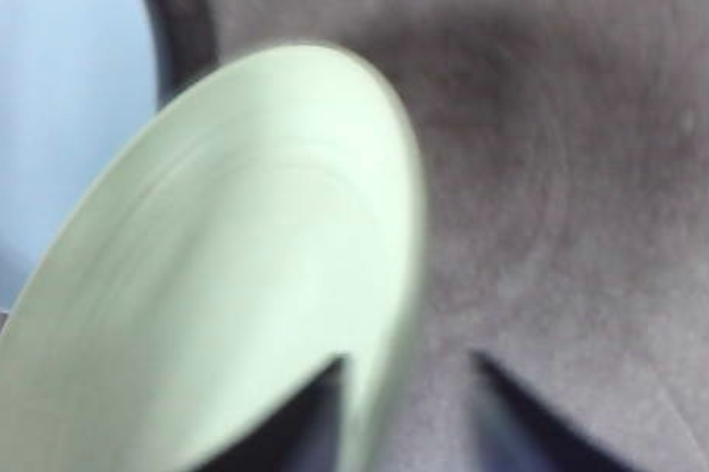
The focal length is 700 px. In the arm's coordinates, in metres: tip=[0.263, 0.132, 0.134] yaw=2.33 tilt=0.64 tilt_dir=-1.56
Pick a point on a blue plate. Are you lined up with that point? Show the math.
Blue plate: at (24, 78)
Where the gripper would land if lowered straight down: (595, 342)
Offset right in the picture: about -0.295 m
Offset up in the picture: about 0.120 m
Picture right, in the arm's axes = (cos(yaw), sin(yaw)) = (cos(2.33), sin(2.33)) = (-0.688, 0.725)
Picture up, in the arm's axes = (-sin(yaw), cos(yaw)) = (-0.725, -0.688)
Move = offset right * picture right + offset up * picture up = -0.295 * (-0.688, 0.725) + 0.120 * (-0.725, -0.688) = (0.116, -0.296) m
New position = tip + move = (0.263, 0.132) + (0.116, -0.296) = (0.379, -0.164) m
Distance to move = sqrt(0.116^2 + (-0.296)^2) = 0.318 m
Lined up (within 0.02 m)? 0.318 >= 0.02, so no
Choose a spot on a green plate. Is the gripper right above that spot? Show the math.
Green plate: at (211, 299)
Where the gripper would land if lowered straight down: (595, 342)
Offset right in the picture: about -0.105 m
Offset up in the picture: about 0.013 m
Picture right, in the arm's axes = (cos(yaw), sin(yaw)) = (cos(2.33), sin(2.33)) = (-0.688, 0.725)
Picture up, in the arm's axes = (-sin(yaw), cos(yaw)) = (-0.725, -0.688)
Move = offset right * picture right + offset up * picture up = -0.105 * (-0.688, 0.725) + 0.013 * (-0.725, -0.688) = (0.063, -0.085) m
New position = tip + move = (0.263, 0.132) + (0.063, -0.085) = (0.326, 0.047) m
Distance to move = sqrt(0.063^2 + (-0.085)^2) = 0.106 m
Lined up (within 0.02 m)? 0.106 >= 0.02, so no
